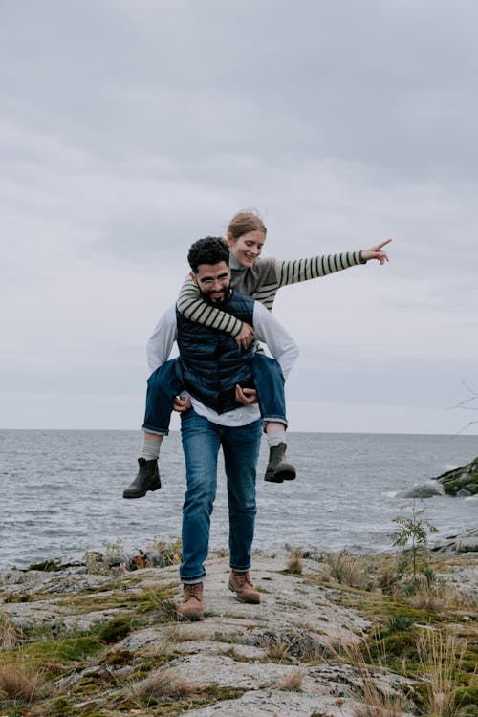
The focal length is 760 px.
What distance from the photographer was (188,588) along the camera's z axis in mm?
5258

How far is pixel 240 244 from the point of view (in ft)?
17.8

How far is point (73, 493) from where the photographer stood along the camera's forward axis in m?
35.5

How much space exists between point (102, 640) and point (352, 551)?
502 inches

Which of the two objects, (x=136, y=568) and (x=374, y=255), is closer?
(x=374, y=255)

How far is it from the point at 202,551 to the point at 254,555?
16.3ft

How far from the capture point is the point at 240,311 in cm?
531

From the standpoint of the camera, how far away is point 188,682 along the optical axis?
3.90 m

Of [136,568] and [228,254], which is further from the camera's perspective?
[136,568]

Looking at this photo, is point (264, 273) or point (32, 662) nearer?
point (32, 662)

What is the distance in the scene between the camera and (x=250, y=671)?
161 inches

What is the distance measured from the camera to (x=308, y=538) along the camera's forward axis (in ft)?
68.0

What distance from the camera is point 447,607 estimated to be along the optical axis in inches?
270

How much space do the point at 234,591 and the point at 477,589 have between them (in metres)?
4.41

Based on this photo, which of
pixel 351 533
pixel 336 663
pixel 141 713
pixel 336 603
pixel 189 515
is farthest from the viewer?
pixel 351 533

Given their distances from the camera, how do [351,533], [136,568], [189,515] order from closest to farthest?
[189,515] < [136,568] < [351,533]

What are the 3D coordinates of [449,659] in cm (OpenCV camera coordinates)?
(133, 189, 477)

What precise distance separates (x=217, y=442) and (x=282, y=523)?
19.7 metres

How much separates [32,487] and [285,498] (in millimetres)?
13474

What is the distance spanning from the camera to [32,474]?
5066cm

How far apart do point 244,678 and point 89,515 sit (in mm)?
23470

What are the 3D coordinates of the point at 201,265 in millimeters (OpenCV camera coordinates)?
(-254, -627, 5094)

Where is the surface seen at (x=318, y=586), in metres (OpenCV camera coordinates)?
(0.75, 2.14, 7.12)
